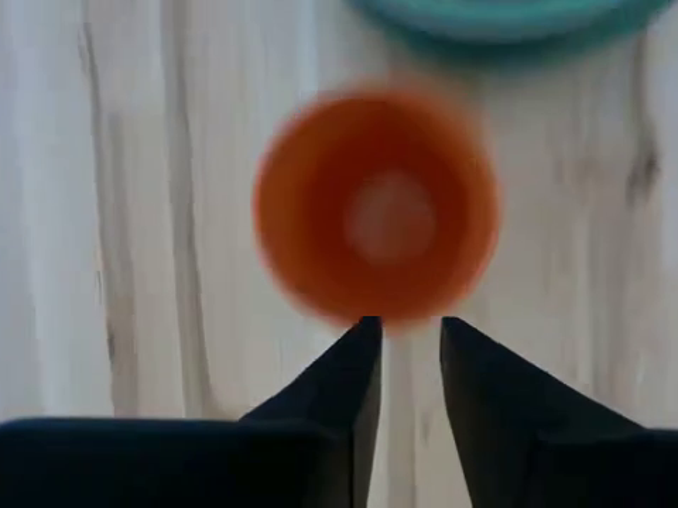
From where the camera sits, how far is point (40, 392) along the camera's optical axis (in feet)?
0.911

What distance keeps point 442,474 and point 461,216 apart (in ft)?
0.467

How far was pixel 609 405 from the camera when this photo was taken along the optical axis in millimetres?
234

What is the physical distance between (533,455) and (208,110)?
24.6cm

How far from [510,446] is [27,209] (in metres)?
0.297

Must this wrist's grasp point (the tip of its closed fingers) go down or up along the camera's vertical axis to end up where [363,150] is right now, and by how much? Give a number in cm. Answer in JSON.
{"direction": "up", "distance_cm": 7.4}

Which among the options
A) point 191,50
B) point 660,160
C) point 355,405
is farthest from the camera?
point 191,50

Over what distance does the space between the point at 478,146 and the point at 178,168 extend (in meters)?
0.164

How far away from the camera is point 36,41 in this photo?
268mm

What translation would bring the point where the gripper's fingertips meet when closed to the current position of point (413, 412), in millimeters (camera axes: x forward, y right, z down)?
(139, 24, 67)

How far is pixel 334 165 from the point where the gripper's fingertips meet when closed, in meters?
0.148

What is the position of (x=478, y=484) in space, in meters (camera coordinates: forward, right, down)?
(0.078, 0.024, 0.040)

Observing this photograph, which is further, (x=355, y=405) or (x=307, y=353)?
(x=307, y=353)

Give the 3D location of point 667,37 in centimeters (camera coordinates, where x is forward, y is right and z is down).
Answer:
(22.3, 16.8, -11.1)

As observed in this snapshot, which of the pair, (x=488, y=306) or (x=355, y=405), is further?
(x=488, y=306)

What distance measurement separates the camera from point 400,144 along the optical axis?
0.237 m

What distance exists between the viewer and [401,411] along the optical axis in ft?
0.816

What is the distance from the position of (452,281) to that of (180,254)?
0.151 metres

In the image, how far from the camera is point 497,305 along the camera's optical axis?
24.0 cm

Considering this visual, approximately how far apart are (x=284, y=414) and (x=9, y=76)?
0.303m

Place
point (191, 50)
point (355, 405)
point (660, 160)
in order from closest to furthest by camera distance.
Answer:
point (355, 405), point (660, 160), point (191, 50)

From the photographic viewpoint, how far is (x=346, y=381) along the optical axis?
7.1 cm

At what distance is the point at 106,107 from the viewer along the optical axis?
26.5 cm

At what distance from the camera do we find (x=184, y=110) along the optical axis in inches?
10.18

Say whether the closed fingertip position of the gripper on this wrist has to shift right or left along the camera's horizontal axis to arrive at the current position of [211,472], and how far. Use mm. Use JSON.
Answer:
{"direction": "left", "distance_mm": 27}

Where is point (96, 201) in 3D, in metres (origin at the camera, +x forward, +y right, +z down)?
(0.268, -0.137, -0.030)

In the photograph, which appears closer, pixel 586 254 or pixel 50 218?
pixel 586 254
